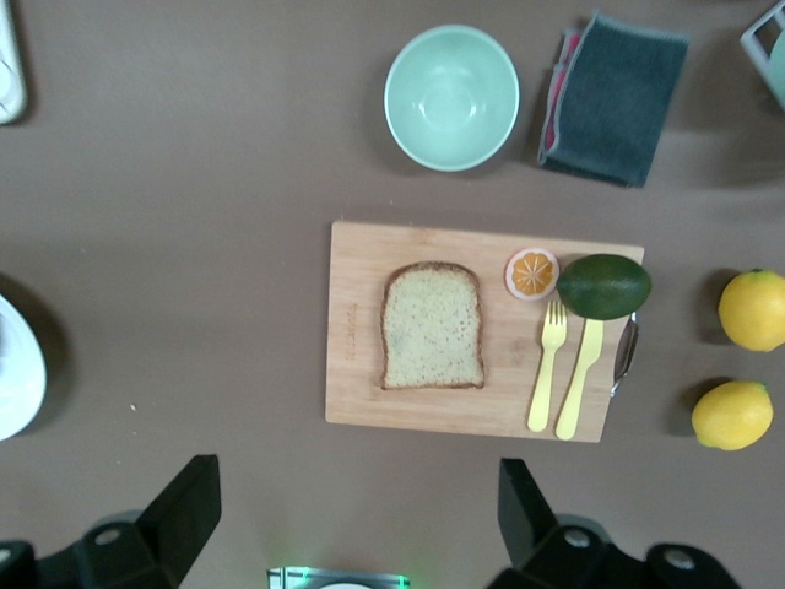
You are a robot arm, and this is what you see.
Query: If the camera's axes are x right, y down, z forward, what are the coordinates of the orange slice relative to the camera, in cm?
Result: [14.5, -2.9, 50.1]
